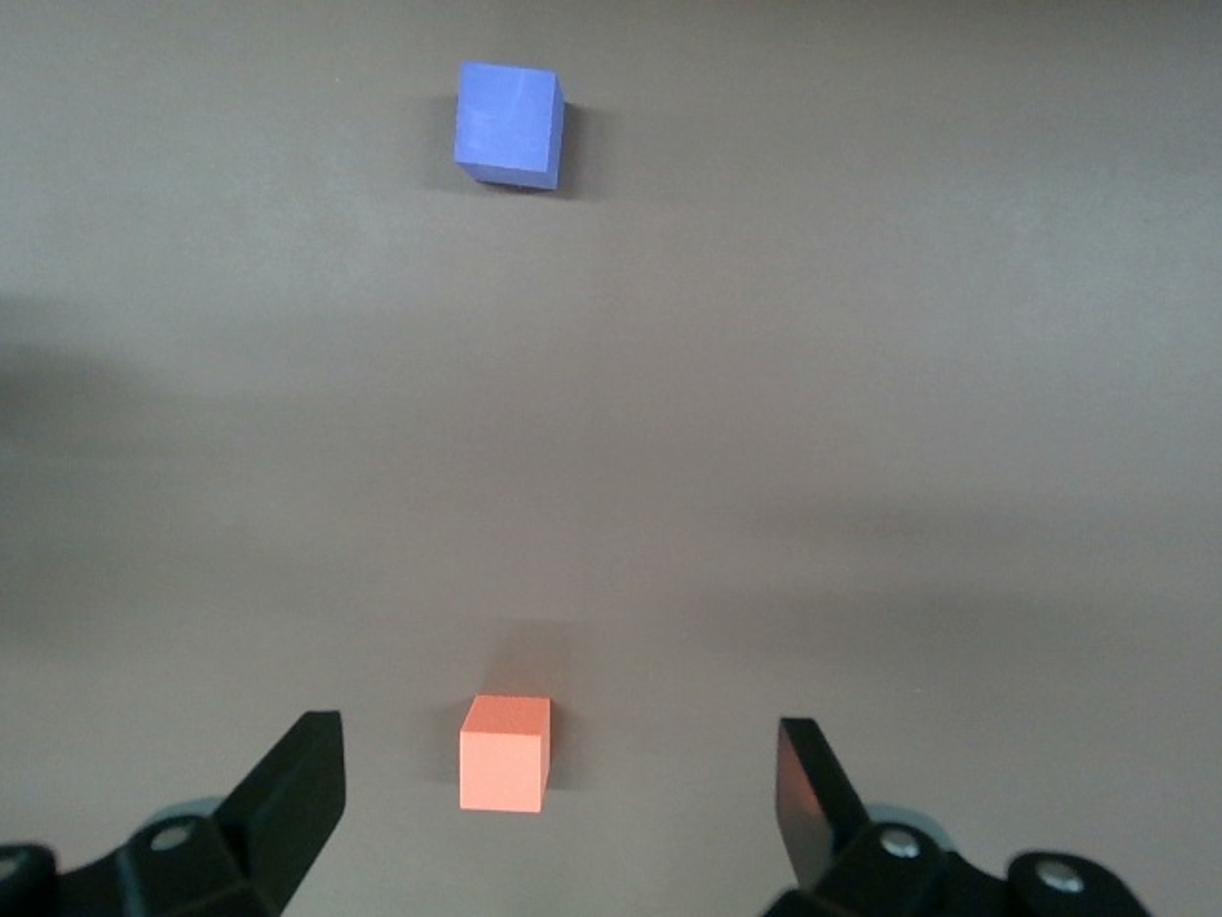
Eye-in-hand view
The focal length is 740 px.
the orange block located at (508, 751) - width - 6.5 cm.
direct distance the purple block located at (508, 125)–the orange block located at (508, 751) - 42.3 cm.
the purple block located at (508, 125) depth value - 45.2 cm.
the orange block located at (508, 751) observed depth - 53.0 cm.
